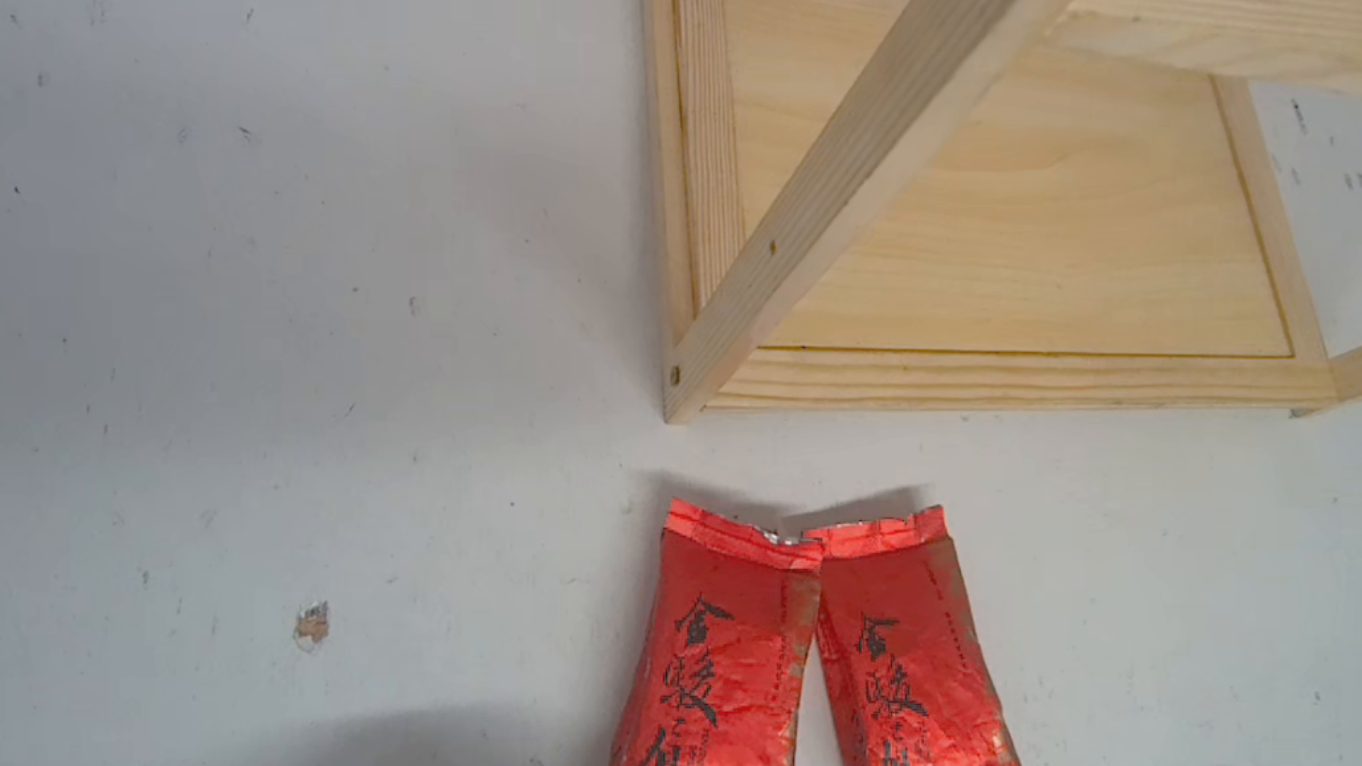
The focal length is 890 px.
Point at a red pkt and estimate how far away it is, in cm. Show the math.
Location: (703, 753)
Edge pixels: (634, 682), (798, 707)
Size in pixels = sqrt((798 - 634)^2 + (707 - 682)^2) = 166 px
Real size ≈ 5.0 cm
Depth = focal length * real size / size in pixels = 890 * 5.0 / 166 = 26.8 cm
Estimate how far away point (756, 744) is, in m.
0.265
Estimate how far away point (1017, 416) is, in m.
0.365
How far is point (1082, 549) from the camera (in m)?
0.354
